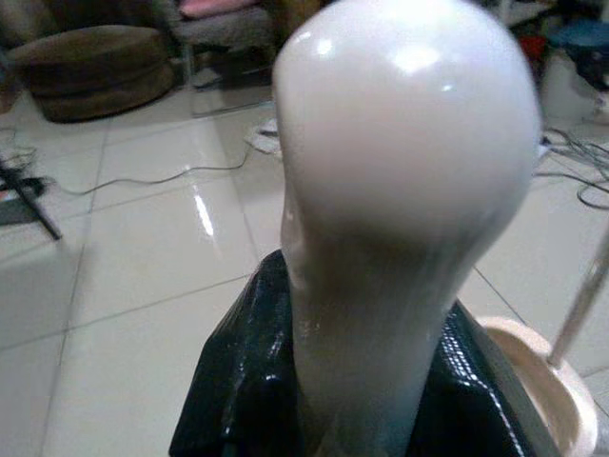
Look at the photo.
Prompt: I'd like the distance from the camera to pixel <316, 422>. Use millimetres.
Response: The depth is 59 mm.

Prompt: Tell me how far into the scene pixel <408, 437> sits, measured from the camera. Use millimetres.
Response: About 60 mm from the camera.

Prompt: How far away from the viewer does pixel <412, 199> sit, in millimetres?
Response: 51 mm from the camera.

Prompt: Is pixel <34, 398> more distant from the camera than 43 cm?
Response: Yep

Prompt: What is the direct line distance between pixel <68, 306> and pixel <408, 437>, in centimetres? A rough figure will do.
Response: Somewhere around 110 cm.

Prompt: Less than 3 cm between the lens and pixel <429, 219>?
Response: Nope

